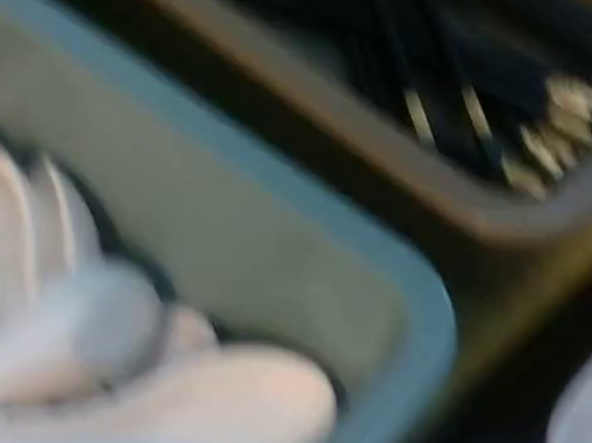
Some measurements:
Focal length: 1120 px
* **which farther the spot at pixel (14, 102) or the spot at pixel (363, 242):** the spot at pixel (14, 102)
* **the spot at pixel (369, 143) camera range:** 0.364 m
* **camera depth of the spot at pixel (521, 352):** 0.405 m
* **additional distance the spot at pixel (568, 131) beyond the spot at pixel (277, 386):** 0.101 m
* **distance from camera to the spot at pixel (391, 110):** 0.474 m
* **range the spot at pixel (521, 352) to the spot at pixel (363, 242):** 0.100 m
